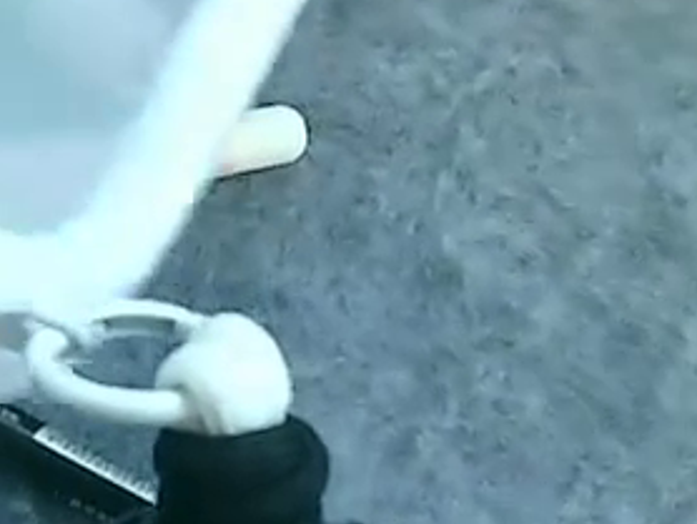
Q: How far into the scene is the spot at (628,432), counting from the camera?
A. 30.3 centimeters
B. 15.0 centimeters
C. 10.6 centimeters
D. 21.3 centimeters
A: D
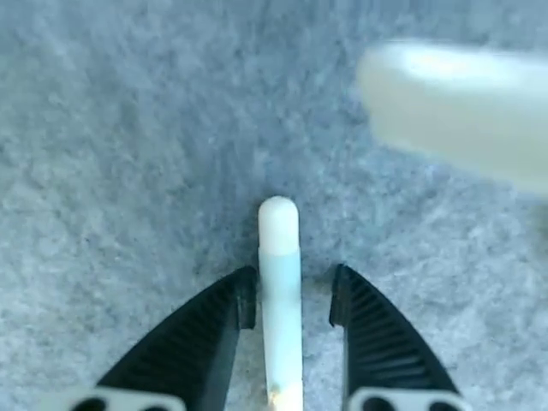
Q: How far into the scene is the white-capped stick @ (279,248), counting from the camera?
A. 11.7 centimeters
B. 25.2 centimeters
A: A
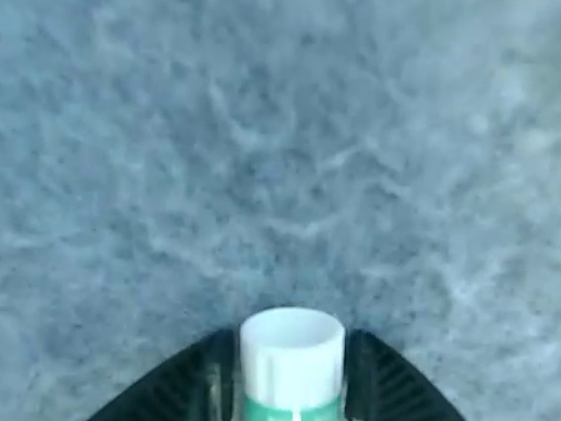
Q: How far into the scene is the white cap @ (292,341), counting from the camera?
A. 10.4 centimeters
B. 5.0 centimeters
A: A
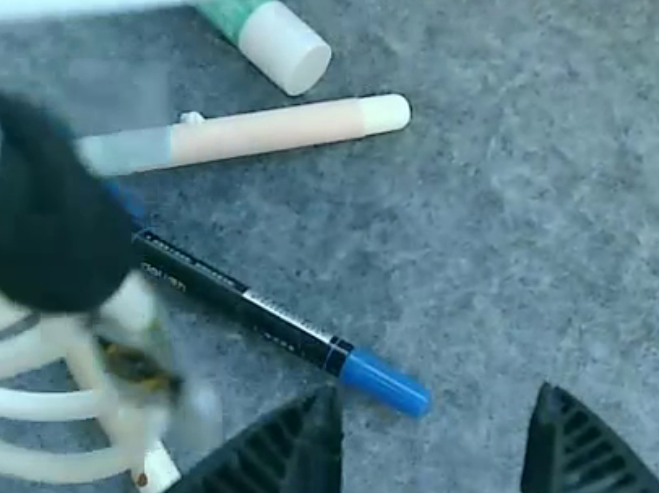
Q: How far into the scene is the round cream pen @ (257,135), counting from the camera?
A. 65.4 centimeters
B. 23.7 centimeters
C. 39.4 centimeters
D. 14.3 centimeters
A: B
